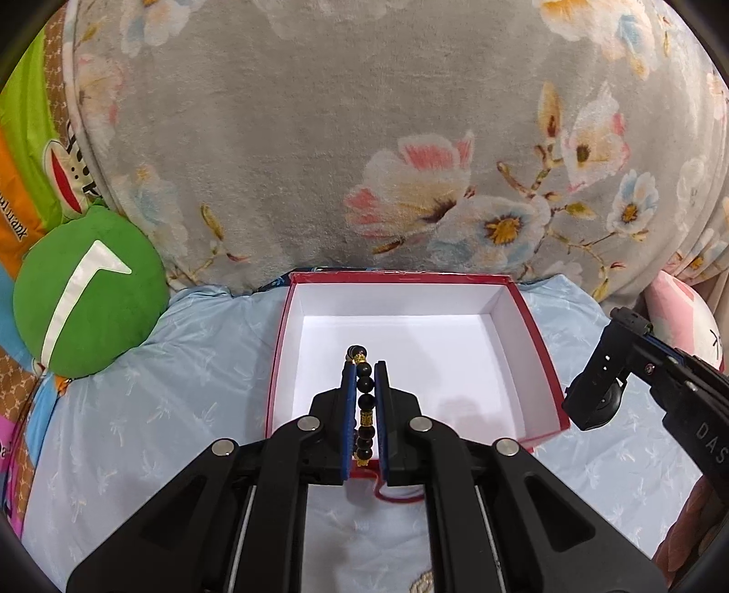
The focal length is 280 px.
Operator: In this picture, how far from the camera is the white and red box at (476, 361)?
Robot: 0.392 m
